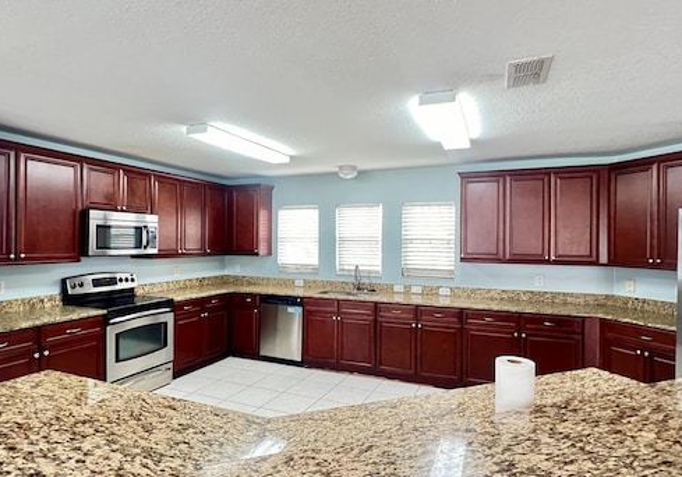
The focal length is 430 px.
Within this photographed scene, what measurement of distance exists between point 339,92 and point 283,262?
375 centimetres

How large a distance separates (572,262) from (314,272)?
3123mm

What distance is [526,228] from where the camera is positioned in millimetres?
4528

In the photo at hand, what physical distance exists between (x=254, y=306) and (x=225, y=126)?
270cm

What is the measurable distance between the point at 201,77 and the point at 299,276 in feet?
12.6

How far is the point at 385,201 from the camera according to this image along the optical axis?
550cm

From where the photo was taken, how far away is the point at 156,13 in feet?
5.81

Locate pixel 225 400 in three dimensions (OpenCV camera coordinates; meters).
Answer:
(-1.11, 1.57, 4.05)

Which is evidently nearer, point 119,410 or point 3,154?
point 119,410

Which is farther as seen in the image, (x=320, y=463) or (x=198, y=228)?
(x=198, y=228)

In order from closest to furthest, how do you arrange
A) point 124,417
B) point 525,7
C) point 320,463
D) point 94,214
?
point 320,463
point 124,417
point 525,7
point 94,214

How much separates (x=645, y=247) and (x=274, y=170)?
4089mm

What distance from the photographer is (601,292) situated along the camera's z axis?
4.50 m

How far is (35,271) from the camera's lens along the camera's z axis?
13.0 ft

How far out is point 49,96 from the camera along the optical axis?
9.12 feet

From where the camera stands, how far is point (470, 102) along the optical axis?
2.79 meters

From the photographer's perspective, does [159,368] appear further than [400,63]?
Yes

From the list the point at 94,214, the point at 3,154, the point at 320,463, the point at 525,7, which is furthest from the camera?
the point at 94,214

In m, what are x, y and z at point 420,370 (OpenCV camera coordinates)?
(0.86, 1.43, 4.58)

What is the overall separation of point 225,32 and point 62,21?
67cm

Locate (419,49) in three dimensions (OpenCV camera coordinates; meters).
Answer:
(0.37, -0.88, 2.05)

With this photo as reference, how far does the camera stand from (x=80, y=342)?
3.64m

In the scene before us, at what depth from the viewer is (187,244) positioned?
534 centimetres
